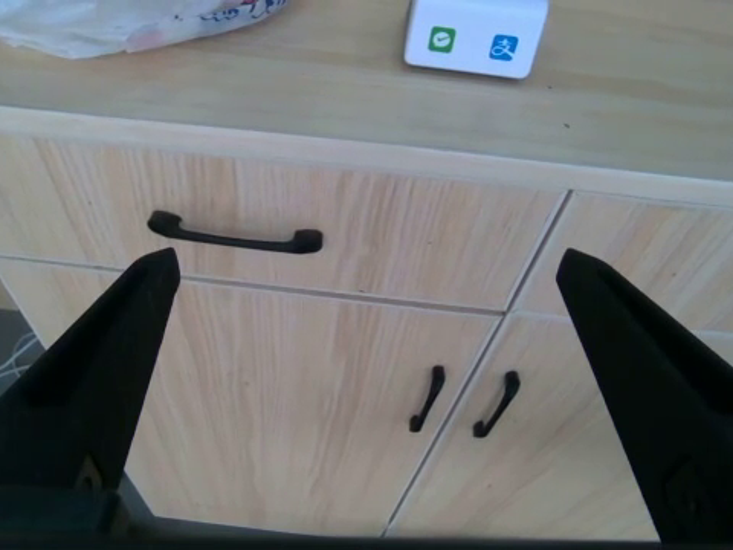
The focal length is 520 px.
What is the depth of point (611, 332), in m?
0.11
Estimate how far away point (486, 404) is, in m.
0.54
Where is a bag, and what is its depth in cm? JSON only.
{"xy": [80, 29], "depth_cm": 33.6}
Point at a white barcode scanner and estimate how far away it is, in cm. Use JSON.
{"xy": [469, 35], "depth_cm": 36.5}
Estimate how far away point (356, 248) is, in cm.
38.1
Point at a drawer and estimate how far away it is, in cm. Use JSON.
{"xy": [432, 239], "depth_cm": 36.8}
